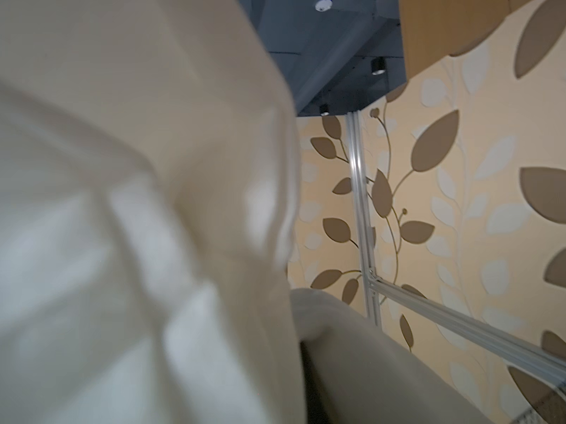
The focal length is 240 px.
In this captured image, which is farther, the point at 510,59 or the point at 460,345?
the point at 460,345

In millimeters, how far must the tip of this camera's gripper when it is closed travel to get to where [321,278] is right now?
679

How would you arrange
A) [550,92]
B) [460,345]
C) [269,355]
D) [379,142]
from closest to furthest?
1. [269,355]
2. [550,92]
3. [460,345]
4. [379,142]

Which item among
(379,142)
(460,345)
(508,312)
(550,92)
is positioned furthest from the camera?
(379,142)

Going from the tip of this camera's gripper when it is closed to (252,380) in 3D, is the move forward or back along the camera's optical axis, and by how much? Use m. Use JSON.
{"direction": "back", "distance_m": 0.025}

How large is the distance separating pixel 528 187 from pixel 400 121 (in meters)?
0.283

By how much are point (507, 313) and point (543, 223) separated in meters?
0.164

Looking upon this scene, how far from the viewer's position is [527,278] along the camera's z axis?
15.76 inches

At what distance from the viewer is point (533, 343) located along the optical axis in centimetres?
40.7

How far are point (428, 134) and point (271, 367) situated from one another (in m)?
0.588

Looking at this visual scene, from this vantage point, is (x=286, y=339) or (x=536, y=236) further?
(x=536, y=236)

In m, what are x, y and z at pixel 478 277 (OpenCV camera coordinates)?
(0.374, 0.117, 0.469)

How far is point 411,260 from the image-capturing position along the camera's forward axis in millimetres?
613

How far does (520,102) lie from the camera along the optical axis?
37.5 cm

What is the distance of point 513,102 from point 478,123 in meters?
0.054

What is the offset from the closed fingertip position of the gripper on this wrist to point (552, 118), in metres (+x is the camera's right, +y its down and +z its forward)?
(0.387, -0.173, 0.252)

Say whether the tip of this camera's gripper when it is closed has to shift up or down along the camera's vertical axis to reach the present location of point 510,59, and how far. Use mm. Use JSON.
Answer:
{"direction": "up", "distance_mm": 273}

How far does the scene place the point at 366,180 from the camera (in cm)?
73.2

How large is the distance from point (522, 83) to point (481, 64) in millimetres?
77

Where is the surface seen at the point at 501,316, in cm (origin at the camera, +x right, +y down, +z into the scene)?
(39.2, 17.5, 44.3)

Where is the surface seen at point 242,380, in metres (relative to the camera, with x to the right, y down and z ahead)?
(-0.014, 0.053, 0.081)

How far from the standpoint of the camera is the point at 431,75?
49.9 centimetres

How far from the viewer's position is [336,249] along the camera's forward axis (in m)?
0.759

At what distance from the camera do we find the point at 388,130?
24.57 inches

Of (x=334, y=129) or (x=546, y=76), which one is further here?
(x=334, y=129)

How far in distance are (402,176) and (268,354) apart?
619mm

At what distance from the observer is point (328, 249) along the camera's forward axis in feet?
2.469
